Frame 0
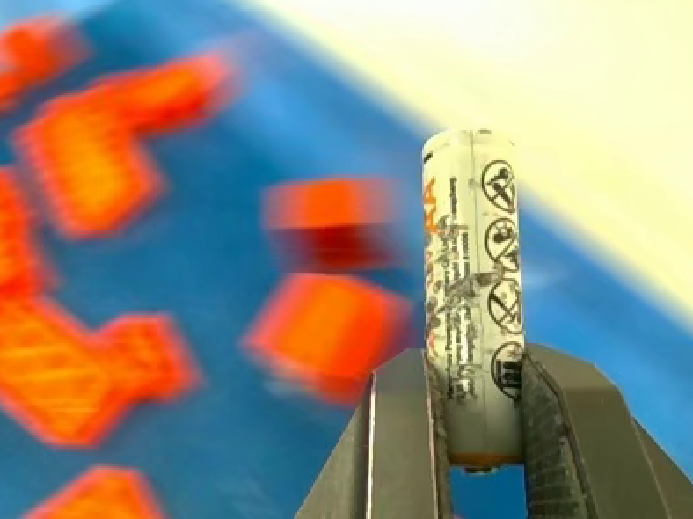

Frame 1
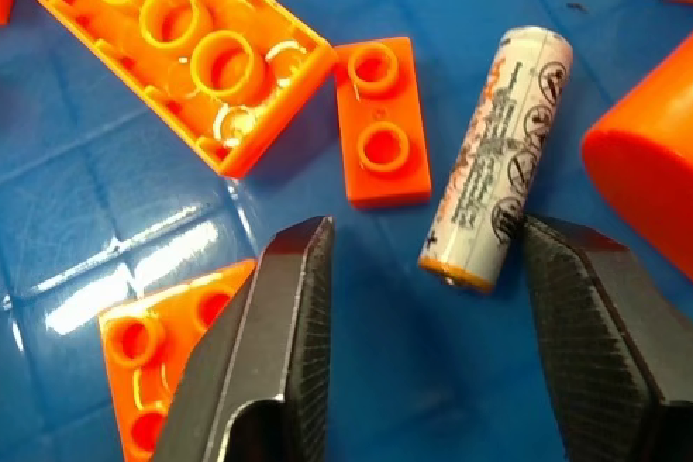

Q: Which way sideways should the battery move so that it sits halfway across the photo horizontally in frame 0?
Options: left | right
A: left
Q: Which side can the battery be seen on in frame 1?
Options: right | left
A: right
